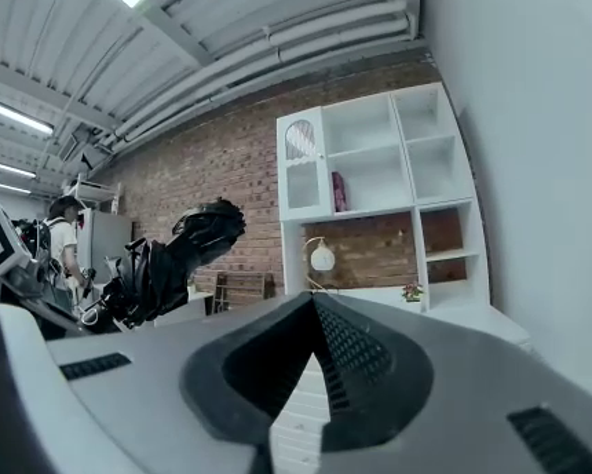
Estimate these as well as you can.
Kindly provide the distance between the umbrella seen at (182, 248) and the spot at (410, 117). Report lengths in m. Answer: about 1.437 m
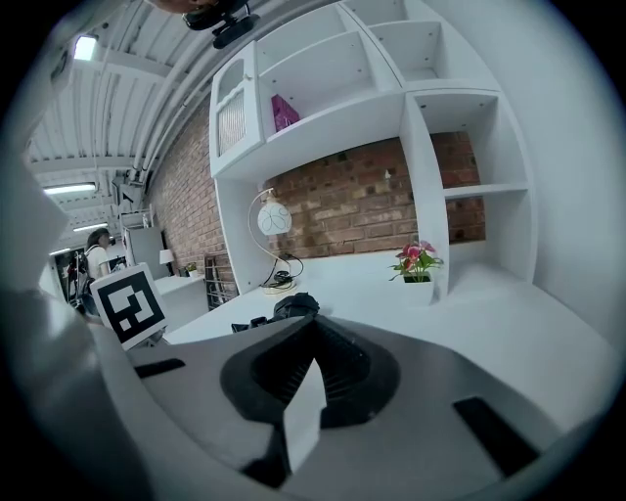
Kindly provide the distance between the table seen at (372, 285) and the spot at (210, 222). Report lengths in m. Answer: about 1.315 m
